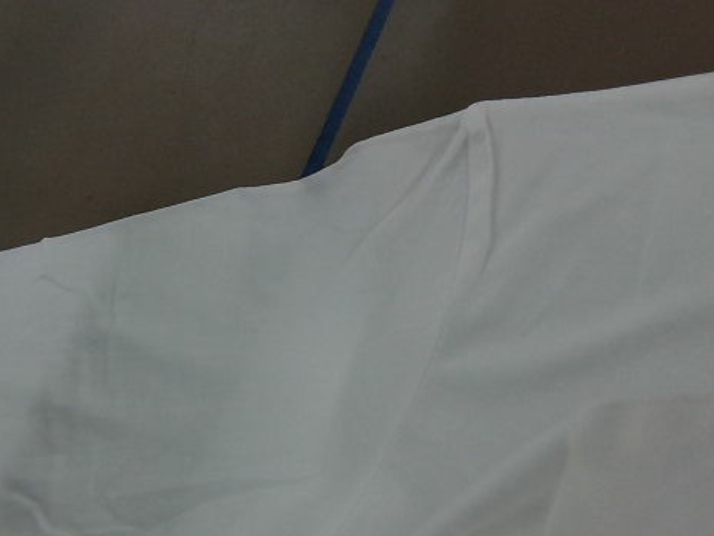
quick check: pixel (x=626, y=170) or pixel (x=204, y=144) closer to cam?
Answer:
pixel (x=626, y=170)
Pixel (x=376, y=427) vs pixel (x=79, y=184), which is nearer the lens?
Answer:
pixel (x=376, y=427)
So how far away from us is pixel (x=187, y=226) in this picture?
Answer:
approximately 16.1in
How far apart are pixel (x=204, y=144) and pixel (x=187, y=226) in real space, point to point?
Answer:
approximately 2.1in
